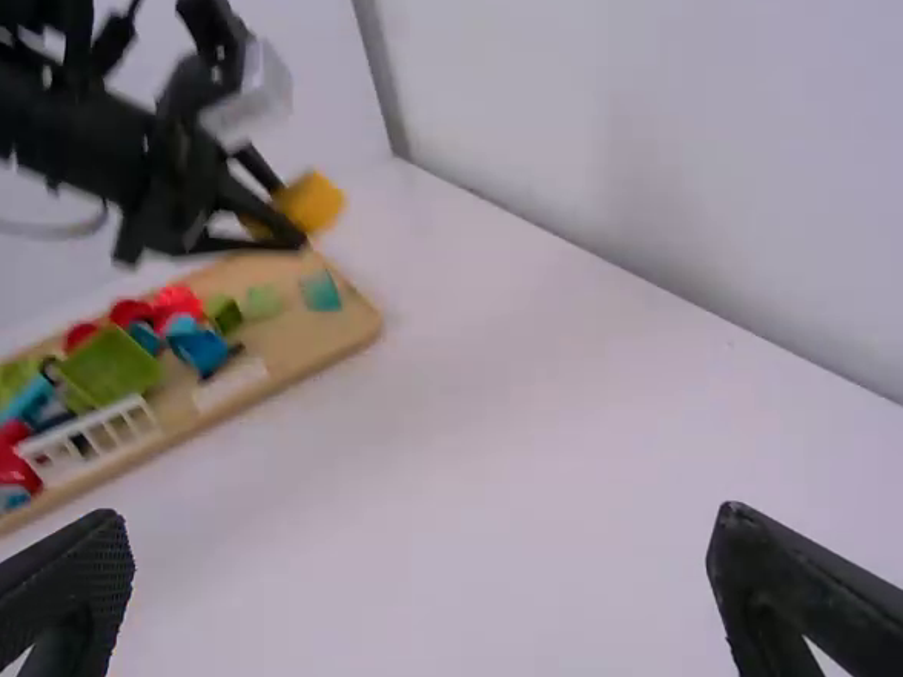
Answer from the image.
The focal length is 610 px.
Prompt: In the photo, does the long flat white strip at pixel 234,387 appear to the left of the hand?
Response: Yes.

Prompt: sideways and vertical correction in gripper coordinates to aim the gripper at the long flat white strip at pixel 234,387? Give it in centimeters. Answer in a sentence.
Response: The alignment correction needed for the long flat white strip at pixel 234,387 in the gripper's frame is 15.4 centimeters to the left and 20.2 centimeters down.

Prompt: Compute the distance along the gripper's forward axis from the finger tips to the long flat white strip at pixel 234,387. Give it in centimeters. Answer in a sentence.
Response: The along-axis distance from the fingertips to the long flat white strip at pixel 234,387 works out to 36.2 centimeters.

